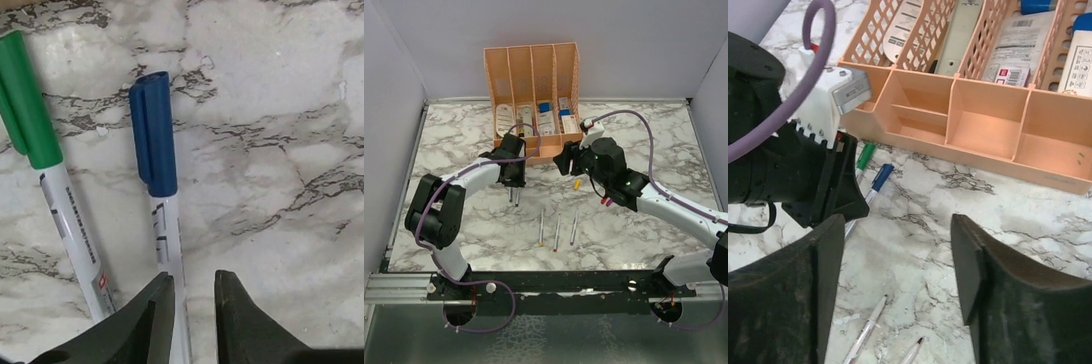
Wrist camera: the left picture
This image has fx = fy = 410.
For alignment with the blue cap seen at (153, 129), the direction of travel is left.
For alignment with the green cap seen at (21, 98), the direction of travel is left.
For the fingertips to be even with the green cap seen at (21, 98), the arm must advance 3.1 cm.
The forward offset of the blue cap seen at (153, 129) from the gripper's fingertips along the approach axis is 3.1 cm.
